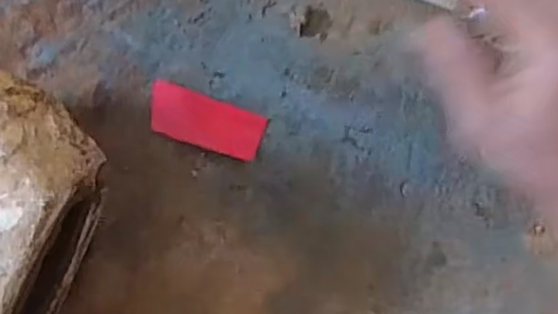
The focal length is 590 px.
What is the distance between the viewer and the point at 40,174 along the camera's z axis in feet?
1.335

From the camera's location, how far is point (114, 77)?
54.1 cm

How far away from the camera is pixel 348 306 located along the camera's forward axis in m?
0.545

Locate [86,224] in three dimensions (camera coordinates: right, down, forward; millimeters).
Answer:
(-168, 58, 497)

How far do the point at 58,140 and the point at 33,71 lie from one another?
0.455 feet

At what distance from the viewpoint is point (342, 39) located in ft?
1.848

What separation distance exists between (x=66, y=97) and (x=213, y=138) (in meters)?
0.143

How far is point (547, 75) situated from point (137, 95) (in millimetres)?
345

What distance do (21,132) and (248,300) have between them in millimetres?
245

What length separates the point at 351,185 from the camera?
551mm

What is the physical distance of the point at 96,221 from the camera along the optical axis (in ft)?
1.679

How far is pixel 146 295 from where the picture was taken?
20.85 inches

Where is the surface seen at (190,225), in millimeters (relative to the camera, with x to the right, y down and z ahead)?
(-83, 62, 537)

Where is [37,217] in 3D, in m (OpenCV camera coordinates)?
(-0.171, 0.043, 0.402)

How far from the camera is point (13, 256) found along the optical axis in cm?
39.5

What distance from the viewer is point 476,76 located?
34.4cm

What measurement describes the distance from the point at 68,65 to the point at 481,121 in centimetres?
37.4

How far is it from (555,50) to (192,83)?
1.043ft
